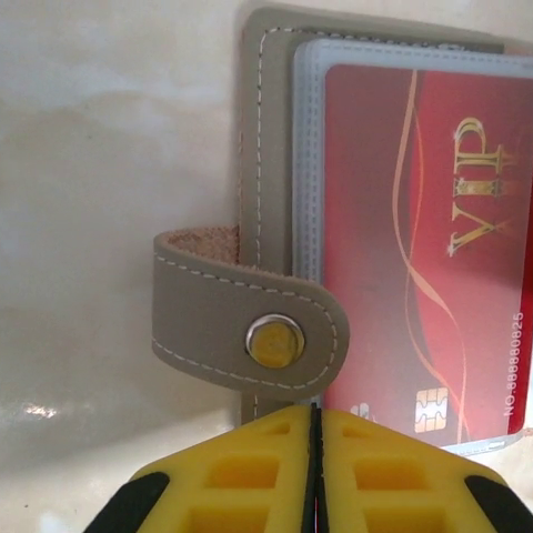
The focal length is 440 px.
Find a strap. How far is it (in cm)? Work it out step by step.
Position in the image: (208, 299)
Edges: (154, 284), (346, 343)
Apparent span = sqrt((346 - 154)**2 + (343 - 284)**2) = 201 px
True span ~ 3.6 cm
Depth = focal length * true span / apparent span = 440 * 3.6 / 201 = 7.9 cm
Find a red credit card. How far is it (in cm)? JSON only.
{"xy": [438, 156], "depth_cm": 9.2}
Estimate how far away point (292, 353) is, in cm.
7.4
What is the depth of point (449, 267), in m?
0.097
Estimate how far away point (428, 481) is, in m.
0.065
